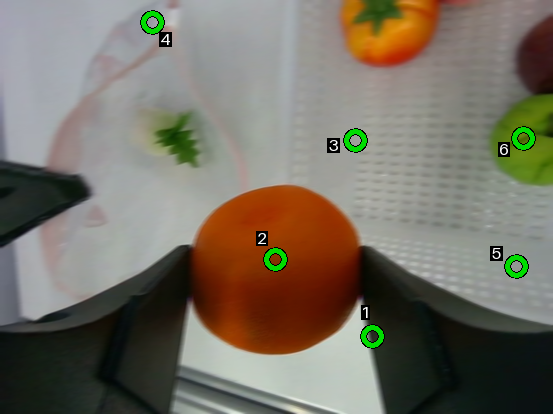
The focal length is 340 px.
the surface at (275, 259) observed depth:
4.6 inches.
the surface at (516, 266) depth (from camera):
12.0 inches.
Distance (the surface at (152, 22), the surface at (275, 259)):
18.8 inches.
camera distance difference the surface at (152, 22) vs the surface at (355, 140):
4.2 inches.
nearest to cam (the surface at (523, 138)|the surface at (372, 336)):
The surface at (372, 336).
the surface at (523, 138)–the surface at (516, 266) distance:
5.1 inches.
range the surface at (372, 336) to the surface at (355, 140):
10.4 inches.
